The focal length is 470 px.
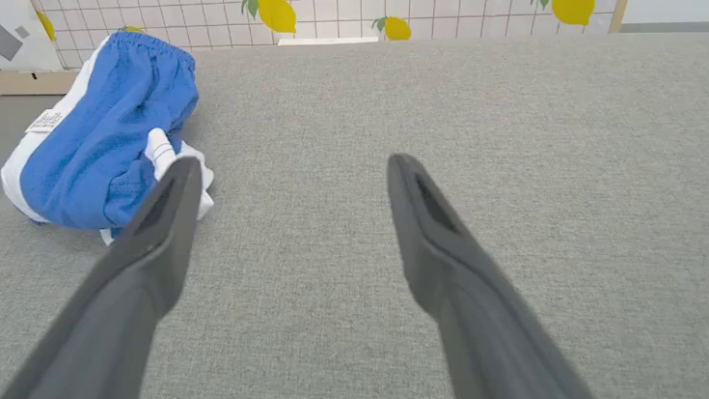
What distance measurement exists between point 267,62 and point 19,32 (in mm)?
885

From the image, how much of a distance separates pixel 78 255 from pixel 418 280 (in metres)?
0.260

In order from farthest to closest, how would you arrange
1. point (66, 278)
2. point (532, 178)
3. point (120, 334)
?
point (532, 178), point (66, 278), point (120, 334)

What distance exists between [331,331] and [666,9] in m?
1.200

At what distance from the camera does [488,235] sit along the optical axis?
27.9cm

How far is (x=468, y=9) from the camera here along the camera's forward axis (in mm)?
920

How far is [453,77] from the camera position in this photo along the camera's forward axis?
1.333 ft

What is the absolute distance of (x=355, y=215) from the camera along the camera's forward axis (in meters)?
0.290

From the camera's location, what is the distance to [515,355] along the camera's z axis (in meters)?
0.068

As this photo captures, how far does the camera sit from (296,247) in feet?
0.900

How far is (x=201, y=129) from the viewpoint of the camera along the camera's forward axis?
360mm

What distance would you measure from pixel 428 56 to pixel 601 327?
0.921ft

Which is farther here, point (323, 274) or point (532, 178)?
point (532, 178)

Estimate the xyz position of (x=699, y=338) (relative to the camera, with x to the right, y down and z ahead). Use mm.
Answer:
(154, 62, 241)

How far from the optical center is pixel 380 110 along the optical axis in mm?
368

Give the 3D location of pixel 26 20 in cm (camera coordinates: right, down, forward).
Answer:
(-74.9, -40.5, 92.2)

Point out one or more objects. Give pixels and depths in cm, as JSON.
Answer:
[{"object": "garment", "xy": [98, 140], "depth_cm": 25.7}]

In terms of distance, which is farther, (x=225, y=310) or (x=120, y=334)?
(x=225, y=310)
